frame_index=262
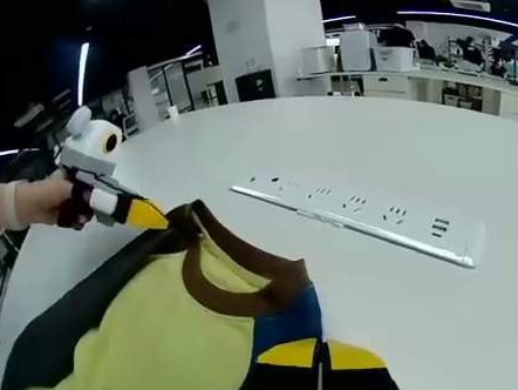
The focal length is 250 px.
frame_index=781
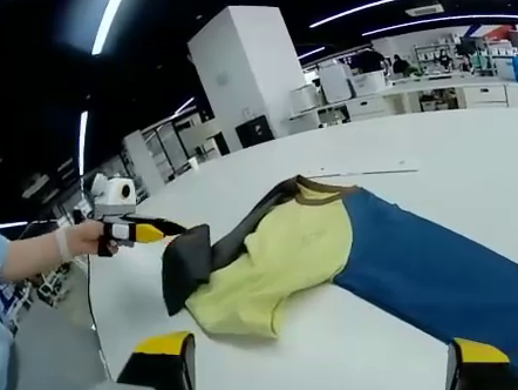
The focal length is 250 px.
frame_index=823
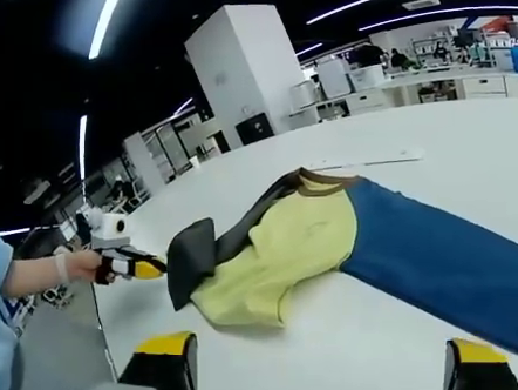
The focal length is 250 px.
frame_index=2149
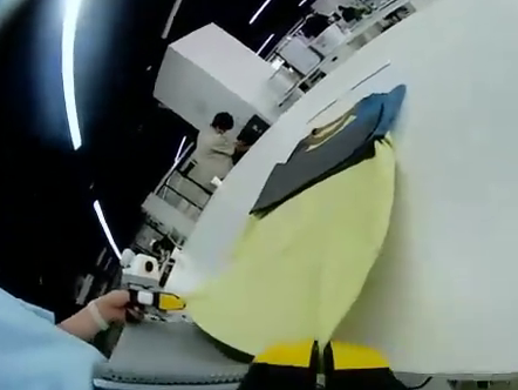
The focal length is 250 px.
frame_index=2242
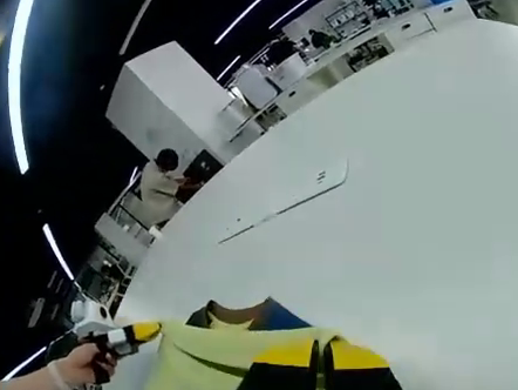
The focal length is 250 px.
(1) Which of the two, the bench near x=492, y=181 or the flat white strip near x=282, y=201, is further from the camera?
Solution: The flat white strip.
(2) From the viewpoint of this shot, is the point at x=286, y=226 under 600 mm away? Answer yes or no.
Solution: Yes.
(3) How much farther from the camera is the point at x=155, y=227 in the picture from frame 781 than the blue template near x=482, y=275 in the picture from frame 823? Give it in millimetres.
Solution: 222 mm.
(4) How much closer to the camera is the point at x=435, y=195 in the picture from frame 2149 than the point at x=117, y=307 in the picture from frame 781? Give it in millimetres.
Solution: 273 mm.
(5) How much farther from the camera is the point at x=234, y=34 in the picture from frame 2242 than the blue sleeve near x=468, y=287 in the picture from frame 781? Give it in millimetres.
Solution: 4479 mm.
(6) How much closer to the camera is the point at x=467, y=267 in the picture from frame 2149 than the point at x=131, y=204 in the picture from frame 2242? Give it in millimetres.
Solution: 5560 mm.
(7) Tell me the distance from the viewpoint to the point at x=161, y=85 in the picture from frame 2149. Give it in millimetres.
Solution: About 3182 mm.
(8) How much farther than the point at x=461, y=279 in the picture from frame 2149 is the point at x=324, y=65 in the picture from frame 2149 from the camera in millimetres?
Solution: About 2113 mm.
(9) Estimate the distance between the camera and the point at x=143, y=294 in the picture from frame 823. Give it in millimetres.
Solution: About 424 mm.
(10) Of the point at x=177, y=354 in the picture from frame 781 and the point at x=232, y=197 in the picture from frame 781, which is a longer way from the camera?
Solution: The point at x=232, y=197 in the picture from frame 781.
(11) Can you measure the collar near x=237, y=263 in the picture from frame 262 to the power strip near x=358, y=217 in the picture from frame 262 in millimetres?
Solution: About 114 mm.
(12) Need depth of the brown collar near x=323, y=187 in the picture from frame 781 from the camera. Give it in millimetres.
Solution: About 453 mm.
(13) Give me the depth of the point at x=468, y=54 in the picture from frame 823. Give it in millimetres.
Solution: About 3254 mm.
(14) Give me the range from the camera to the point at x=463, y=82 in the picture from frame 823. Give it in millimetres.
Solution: About 1373 mm.
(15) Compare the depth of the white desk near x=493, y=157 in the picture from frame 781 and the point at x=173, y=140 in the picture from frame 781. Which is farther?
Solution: The point at x=173, y=140 in the picture from frame 781.
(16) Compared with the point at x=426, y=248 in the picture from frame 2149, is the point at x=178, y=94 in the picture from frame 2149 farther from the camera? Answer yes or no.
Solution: Yes.
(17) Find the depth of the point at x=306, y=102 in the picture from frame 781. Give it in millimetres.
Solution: About 2546 mm.
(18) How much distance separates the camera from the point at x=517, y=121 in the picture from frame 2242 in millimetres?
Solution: About 125 mm.
